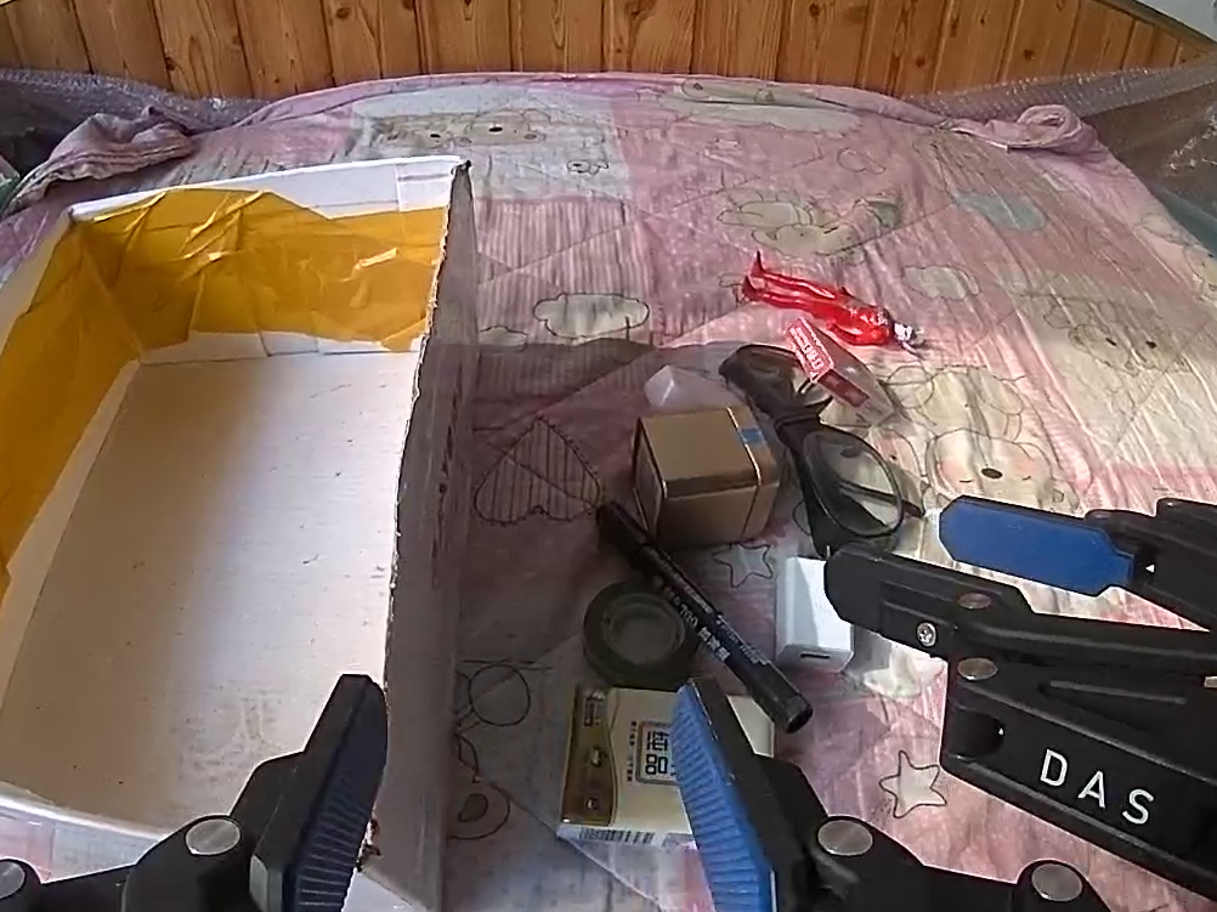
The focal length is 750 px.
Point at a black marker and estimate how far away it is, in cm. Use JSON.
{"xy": [698, 613], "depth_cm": 27.9}
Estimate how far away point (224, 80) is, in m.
0.65
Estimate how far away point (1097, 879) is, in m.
0.21
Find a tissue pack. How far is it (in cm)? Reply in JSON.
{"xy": [626, 771], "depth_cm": 24.1}
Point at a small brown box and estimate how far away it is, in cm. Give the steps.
Pixel: (705, 474)
Opposite edges: (698, 407), (717, 547)
Size in the image = √((717 - 698)² + (547 - 407)²) = 141 px
True size ≈ 6.2 cm
Depth = focal length · true size / size in the image = 750 · 6.2 / 141 = 33.0 cm
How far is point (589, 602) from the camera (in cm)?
31.5
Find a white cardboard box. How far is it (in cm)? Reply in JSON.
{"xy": [188, 516], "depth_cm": 34.9}
